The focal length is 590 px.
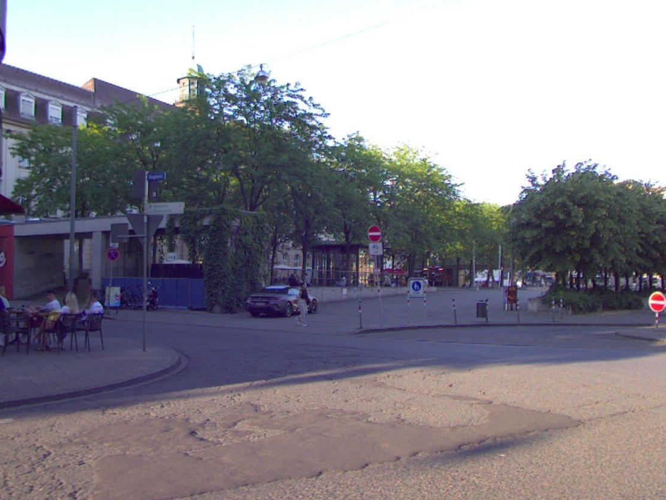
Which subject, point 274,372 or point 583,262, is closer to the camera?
point 274,372

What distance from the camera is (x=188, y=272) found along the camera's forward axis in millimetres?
29809

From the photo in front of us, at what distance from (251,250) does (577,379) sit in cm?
2323

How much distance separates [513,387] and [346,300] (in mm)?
26327

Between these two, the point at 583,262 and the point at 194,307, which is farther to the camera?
the point at 583,262

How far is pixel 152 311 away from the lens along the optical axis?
2557cm

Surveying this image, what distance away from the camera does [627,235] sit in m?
33.9

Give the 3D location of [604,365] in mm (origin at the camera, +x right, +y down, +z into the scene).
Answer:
(4716, 1969, 11039)

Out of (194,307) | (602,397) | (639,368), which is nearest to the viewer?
(602,397)

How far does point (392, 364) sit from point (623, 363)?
168 inches

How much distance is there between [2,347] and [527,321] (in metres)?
18.4

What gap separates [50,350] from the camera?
11.0 m

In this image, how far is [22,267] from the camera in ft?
126

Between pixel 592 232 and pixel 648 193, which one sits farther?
pixel 648 193

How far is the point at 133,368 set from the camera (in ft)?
31.2

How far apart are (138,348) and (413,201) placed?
51313mm

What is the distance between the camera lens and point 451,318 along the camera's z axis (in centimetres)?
2369

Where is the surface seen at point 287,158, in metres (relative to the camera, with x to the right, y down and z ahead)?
(-2.72, -5.03, 34.35)

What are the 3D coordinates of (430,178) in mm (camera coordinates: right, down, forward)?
(8718, -6317, 56360)

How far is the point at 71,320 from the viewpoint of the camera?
479 inches

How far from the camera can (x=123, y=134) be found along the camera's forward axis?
43527mm

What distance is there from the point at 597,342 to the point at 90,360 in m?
12.5

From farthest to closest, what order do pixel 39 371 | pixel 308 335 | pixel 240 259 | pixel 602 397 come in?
pixel 240 259 > pixel 308 335 > pixel 39 371 > pixel 602 397
